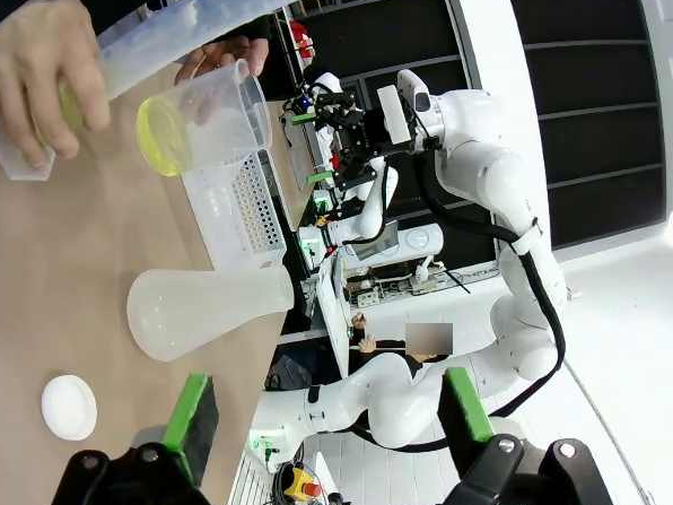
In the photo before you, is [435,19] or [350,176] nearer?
[350,176]

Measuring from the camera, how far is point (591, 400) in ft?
9.00

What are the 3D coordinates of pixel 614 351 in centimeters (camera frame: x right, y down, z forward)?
(262.0, 90.4, 313.1)

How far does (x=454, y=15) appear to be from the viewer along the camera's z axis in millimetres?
3557

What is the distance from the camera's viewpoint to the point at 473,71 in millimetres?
3779

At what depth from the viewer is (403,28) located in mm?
3739

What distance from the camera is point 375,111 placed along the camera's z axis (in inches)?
22.47

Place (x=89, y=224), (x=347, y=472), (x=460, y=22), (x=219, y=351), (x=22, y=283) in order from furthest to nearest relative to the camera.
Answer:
1. (x=460, y=22)
2. (x=347, y=472)
3. (x=219, y=351)
4. (x=89, y=224)
5. (x=22, y=283)

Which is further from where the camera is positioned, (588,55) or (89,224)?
(588,55)

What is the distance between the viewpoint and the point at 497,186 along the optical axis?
531 mm

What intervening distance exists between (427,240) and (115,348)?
167.01 inches

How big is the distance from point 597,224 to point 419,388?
16.234ft

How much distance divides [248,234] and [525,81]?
4.11m

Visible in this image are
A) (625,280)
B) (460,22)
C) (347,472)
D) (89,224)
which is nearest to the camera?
(89,224)

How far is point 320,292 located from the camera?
2018 millimetres

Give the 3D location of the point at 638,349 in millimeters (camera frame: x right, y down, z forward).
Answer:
(2848, 879, 3019)

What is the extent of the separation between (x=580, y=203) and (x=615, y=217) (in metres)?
0.68

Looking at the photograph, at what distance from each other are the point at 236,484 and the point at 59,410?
62.4cm

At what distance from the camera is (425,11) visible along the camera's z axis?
3643mm

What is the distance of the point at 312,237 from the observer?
2.00m

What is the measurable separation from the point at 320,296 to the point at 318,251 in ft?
0.74

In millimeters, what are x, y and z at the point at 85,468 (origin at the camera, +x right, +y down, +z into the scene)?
(-63, 54, 79)

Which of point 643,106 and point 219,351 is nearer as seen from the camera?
point 219,351
